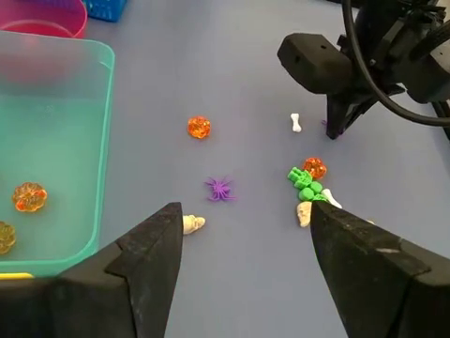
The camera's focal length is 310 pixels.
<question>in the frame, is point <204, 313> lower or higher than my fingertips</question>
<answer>lower</answer>
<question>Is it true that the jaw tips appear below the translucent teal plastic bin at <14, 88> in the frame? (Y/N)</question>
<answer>Y</answer>
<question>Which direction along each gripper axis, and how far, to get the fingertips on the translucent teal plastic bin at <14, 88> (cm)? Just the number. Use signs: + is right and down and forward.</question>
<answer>-20.1, -2.5, +19.7</answer>
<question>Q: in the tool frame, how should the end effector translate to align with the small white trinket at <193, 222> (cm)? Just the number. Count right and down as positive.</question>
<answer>-3.0, +7.4</answer>
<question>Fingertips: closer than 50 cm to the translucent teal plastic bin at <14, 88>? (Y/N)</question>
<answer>Y</answer>
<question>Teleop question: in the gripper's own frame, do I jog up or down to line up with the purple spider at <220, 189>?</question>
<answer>down</answer>
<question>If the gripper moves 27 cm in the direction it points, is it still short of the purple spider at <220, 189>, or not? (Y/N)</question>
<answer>N</answer>
